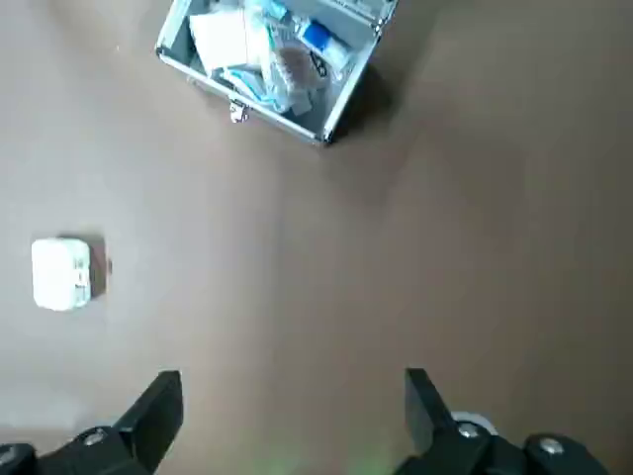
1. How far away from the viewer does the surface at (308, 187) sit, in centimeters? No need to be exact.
62 centimeters.
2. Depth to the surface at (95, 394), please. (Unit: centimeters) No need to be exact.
The depth is 68 centimeters.
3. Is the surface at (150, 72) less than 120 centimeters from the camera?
Yes
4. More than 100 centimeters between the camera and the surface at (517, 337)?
No
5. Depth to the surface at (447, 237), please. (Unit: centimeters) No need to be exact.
It's about 63 centimeters away.
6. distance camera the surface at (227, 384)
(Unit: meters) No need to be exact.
It's roughly 0.67 meters from the lens.
